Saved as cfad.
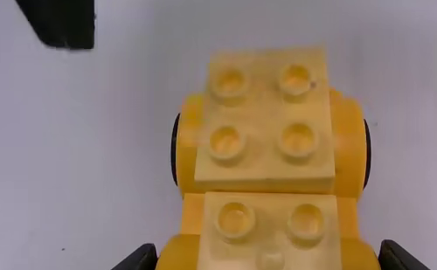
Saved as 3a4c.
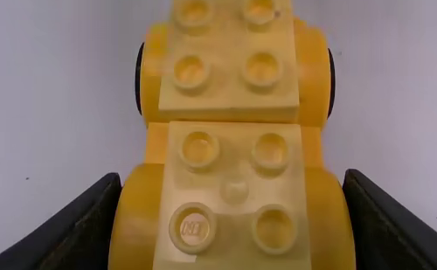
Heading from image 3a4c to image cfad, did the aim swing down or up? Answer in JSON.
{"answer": "up"}

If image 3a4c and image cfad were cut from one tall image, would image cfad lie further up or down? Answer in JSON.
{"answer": "up"}

